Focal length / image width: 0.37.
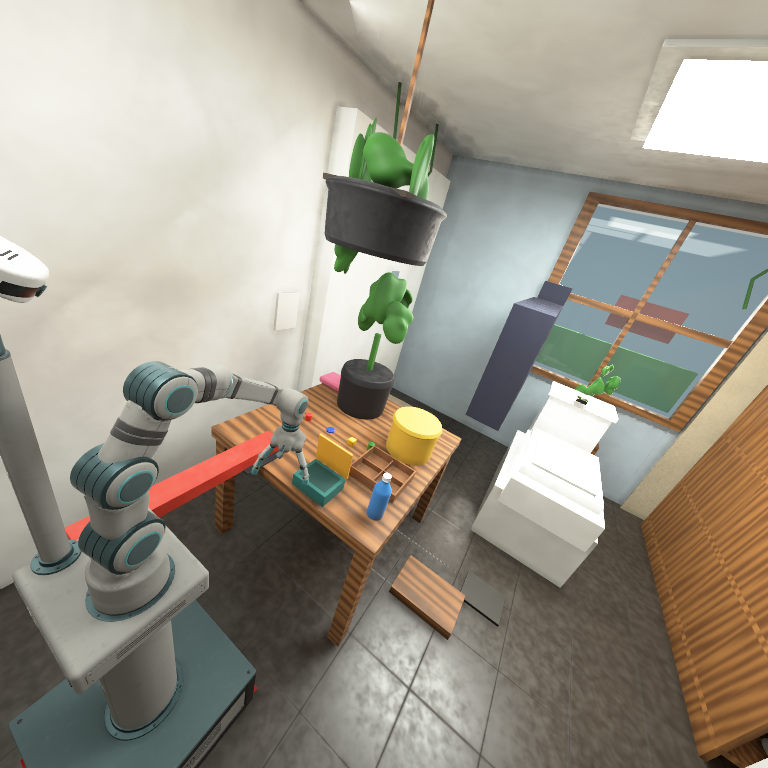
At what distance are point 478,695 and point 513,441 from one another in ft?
5.681

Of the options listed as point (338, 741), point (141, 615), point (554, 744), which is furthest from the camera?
point (554, 744)

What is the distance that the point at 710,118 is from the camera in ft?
4.133

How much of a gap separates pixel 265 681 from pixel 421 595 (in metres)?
0.846

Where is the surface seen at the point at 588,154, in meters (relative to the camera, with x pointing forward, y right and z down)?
(2.134, 1.407, -1.578)

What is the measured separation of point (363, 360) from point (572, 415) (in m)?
1.807

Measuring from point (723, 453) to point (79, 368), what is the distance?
3.988 m

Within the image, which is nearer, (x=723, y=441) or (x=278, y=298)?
(x=278, y=298)

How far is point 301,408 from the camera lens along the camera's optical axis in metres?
1.018

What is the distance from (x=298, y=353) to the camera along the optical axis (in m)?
2.392

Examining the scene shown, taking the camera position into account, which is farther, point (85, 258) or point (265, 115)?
point (265, 115)

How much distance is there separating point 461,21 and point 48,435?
7.766 ft

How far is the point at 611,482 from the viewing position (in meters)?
3.087

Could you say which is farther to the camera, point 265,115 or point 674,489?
point 674,489

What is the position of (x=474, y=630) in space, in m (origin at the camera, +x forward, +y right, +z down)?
(1.732, 0.505, 1.376)

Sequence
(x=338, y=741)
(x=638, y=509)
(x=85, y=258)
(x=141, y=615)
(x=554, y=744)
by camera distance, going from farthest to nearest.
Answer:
(x=638, y=509), (x=554, y=744), (x=338, y=741), (x=85, y=258), (x=141, y=615)

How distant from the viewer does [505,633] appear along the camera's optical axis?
1.759 meters

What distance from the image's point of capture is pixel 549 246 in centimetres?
283.0

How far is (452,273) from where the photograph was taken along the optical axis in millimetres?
3339

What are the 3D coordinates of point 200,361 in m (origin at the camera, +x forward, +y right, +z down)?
(1.728, -1.022, -0.125)

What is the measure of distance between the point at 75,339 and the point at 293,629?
1618 mm

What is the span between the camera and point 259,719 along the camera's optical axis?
1.241 m

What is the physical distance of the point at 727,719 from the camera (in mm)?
1446
